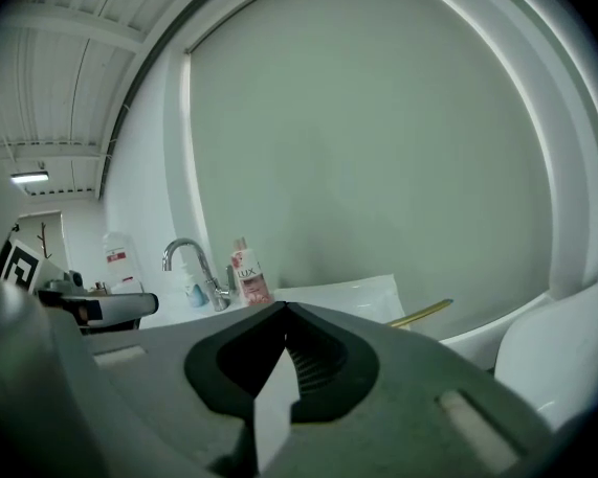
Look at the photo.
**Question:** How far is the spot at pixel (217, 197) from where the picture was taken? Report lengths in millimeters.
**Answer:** 646

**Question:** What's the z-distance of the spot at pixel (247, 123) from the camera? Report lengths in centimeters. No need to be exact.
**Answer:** 52

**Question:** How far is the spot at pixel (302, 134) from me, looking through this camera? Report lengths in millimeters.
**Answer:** 459

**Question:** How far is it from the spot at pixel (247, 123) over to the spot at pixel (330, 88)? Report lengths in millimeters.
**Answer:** 342

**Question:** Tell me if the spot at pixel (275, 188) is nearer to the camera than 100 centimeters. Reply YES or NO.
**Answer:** YES.

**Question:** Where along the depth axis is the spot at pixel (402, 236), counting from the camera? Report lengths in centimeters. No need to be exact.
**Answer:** 41

